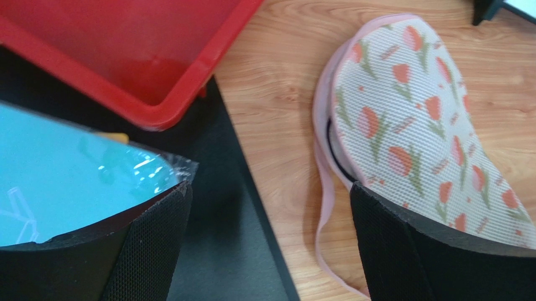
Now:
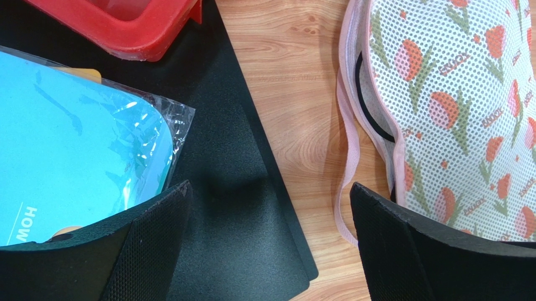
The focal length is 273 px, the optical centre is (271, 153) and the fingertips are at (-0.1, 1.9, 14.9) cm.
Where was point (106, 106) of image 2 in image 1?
[130, 162]
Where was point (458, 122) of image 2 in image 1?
[412, 170]
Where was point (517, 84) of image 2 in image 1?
[459, 139]
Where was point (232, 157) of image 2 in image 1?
[226, 200]
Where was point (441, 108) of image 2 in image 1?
[398, 159]
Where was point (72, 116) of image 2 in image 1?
[104, 169]
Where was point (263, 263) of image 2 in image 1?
[252, 294]
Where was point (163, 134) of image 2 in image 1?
[172, 183]
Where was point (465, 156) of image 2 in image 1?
[421, 198]
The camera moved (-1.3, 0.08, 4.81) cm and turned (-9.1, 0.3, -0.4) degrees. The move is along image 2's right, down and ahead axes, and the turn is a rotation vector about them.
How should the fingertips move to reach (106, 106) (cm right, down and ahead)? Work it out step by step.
In image 1: (130, 162)
Lens distortion: small
Corrected for the turn = (130, 162) rotated by (9.1, -0.3, 0.4) degrees = (127, 117)
Disparity in x = 127 - 106 = 21 px
Pixels from centre = 127 - 271 = -144 px
Depth = (focal length · move right - pixels from centre · move ahead) / disparity = (273 · (-1.3) - (-144) · 4.81) / 21 = (-354.9 - (-692.64)) / 21 = 337.74 / 21 = 16.1 cm
Right of the camera ≈ -9.9 cm
Down from the camera ≈ -2.8 cm
From the fingertips = (right, down, depth) - fingertips = (-9.9, -2.8, 16.1) - (-0.1, 1.9, 14.9) = (-9.8, -4.7, 1.2) cm
Would closing now pinch that exact spot? no
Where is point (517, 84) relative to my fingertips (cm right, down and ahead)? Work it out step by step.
In image 1: (459, 139)
Lens distortion: small
Corrected for the turn = (459, 139) rotated by (9.1, -0.3, 0.4) degrees = (461, 96)
Disparity in x = 461 - 517 = -56 px
Pixels from centre = 461 - 271 = 190 px
Depth = (focal length · move right - pixels from centre · move ahead) / disparity = (273 · (-1.3) - 190 · 4.81) / (-56) = (-354.9 - 913.9) / (-56) = -1268.8 / (-56) = 22.7 cm
Right of the camera ≈ 20.8 cm
Down from the camera ≈ -5.8 cm
From the fingertips = (right, down, depth) - fingertips = (20.8, -5.8, 22.7) - (-0.1, 1.9, 14.9) = (20.9, -7.7, 7.8) cm
Would closing now pinch that exact spot? no
